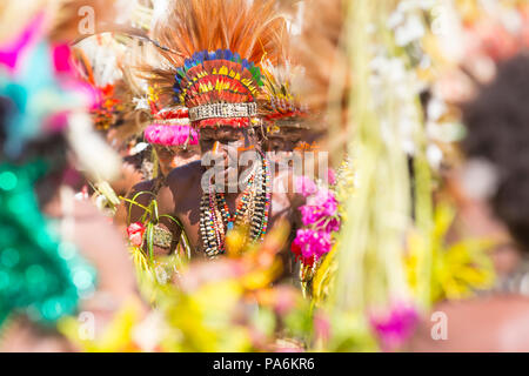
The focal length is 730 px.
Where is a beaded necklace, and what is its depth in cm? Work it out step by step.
Pixel: (242, 214)
Edge pixels: (202, 242), (270, 179)
Size in the image = sqrt((270 - 202)**2 + (242 - 179)**2) = 93 px
Real size ~ 31.7 cm
Distance from the camera = focal length * real size / size in the image = 730 * 31.7 / 93 = 248.8 cm
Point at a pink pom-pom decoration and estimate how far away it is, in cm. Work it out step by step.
Pixel: (171, 135)
Edge pixels: (145, 133), (198, 136)
Size in the image = sqrt((198 - 145)**2 + (136 - 133)**2) = 53 px
Real size ~ 22.0 cm
Distance from the camera = focal length * real size / size in the image = 730 * 22.0 / 53 = 303.0 cm
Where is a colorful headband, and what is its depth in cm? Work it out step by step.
Pixel: (219, 88)
Edge pixels: (175, 75), (255, 99)
Size in the image = sqrt((255 - 175)**2 + (99 - 75)**2) = 84 px
Real size ~ 27.9 cm
Distance from the camera = focal length * real size / size in the image = 730 * 27.9 / 84 = 242.5 cm
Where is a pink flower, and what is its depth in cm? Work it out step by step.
Pixel: (395, 326)
Edge pixels: (381, 340), (414, 308)
Size in the image = sqrt((414 - 381)**2 + (340 - 308)**2) = 46 px
Real size ~ 9.2 cm
Distance from the camera = focal length * real size / size in the image = 730 * 9.2 / 46 = 146.0 cm
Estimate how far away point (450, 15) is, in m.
1.517
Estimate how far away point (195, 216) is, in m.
2.566
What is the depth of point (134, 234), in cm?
273.5
